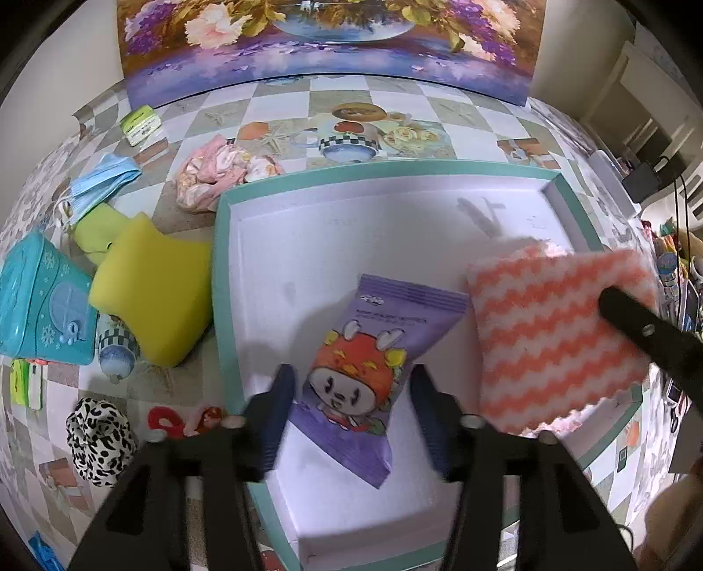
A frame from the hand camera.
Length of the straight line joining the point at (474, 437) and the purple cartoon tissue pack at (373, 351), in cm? 5.3 cm
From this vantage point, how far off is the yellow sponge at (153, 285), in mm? 121 mm
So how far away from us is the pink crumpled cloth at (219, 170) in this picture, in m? 0.152 m
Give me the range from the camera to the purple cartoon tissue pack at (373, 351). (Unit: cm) 10.7 cm
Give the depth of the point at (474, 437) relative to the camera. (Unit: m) 0.067 m
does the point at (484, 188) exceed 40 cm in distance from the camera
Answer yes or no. No
